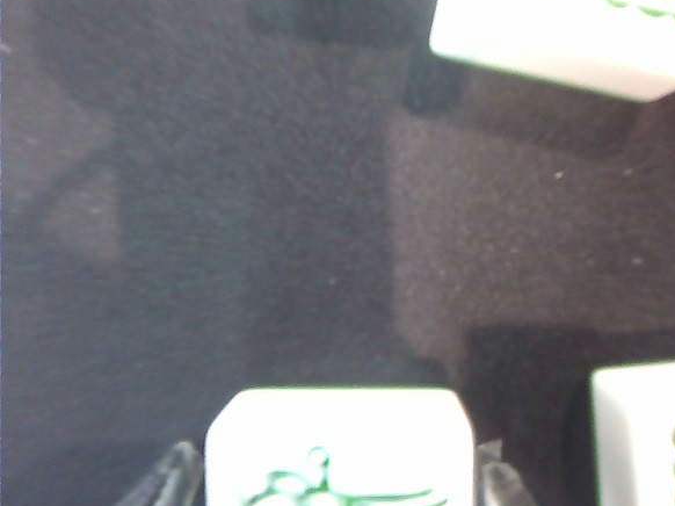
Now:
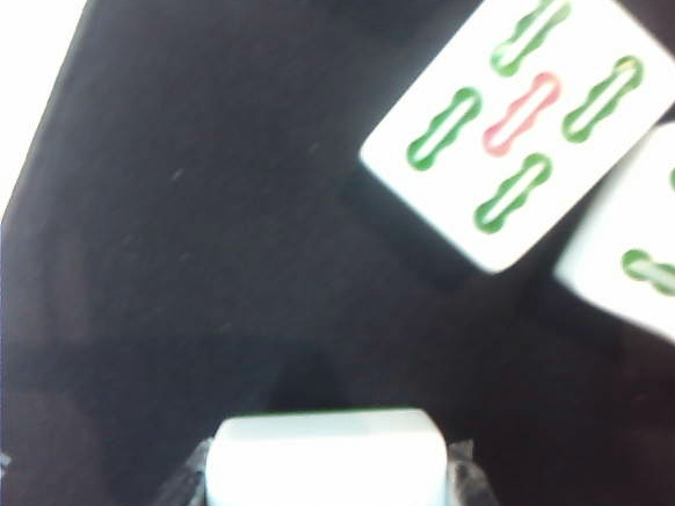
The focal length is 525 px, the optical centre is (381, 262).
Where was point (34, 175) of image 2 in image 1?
out of view
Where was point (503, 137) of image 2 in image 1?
out of view
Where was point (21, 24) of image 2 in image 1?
out of view
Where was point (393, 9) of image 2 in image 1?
out of view
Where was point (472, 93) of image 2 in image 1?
out of view
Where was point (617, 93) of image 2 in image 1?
out of view
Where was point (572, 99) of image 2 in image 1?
out of view
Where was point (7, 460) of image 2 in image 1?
out of view
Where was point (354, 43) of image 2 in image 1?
out of view
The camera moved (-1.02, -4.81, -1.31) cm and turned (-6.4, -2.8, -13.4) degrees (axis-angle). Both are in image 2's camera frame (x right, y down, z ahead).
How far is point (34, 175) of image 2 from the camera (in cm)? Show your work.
Match in image 1: out of view, so can't triangulate
Depth ~ 12.2 cm
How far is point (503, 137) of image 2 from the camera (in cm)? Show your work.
Match in image 1: out of view, so can't triangulate
Depth ~ 8.8 cm
